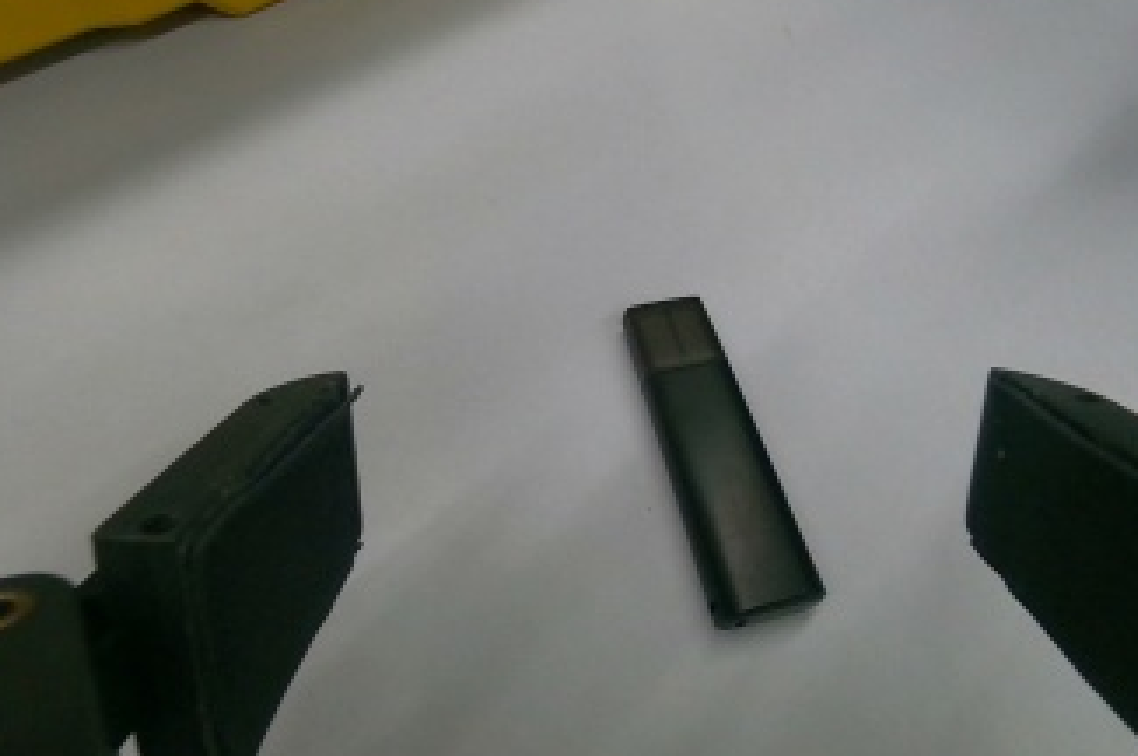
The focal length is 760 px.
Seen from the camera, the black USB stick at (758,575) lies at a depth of 12.0cm.
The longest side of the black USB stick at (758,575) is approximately 6.0cm.
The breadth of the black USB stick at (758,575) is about 1.7cm.
